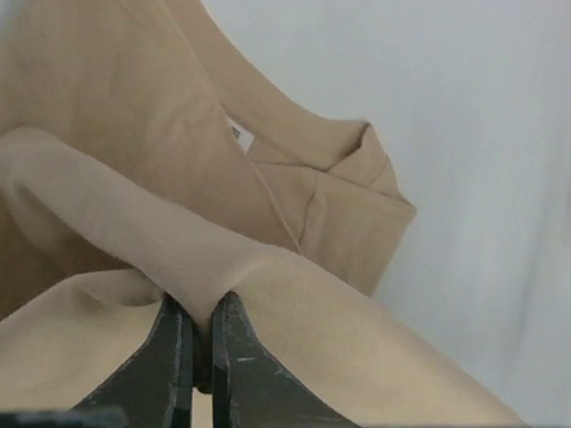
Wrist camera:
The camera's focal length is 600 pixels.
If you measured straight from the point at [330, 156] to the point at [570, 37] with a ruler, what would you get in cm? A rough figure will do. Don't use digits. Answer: Twenty-six centimetres.
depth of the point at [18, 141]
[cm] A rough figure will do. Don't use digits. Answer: Twenty-three centimetres.
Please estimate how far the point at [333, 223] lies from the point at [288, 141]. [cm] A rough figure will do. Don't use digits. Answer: Six centimetres.
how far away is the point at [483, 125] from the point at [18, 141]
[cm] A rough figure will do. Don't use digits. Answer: Thirty-three centimetres.
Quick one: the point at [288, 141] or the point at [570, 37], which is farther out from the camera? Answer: The point at [570, 37].
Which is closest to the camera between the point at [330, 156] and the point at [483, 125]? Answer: The point at [330, 156].
